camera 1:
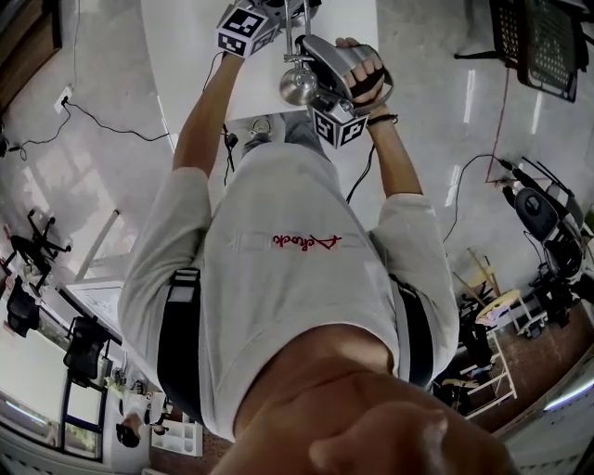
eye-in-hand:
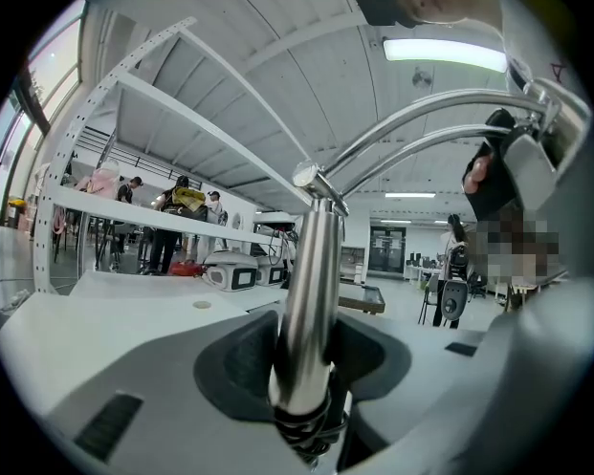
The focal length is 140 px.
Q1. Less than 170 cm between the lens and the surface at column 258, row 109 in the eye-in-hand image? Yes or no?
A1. yes

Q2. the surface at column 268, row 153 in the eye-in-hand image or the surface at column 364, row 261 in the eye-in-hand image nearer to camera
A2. the surface at column 268, row 153 in the eye-in-hand image

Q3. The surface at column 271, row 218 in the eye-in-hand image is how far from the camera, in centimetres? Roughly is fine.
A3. approx. 101 cm

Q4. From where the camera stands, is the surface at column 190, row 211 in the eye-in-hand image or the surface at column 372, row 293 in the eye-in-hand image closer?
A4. the surface at column 190, row 211 in the eye-in-hand image

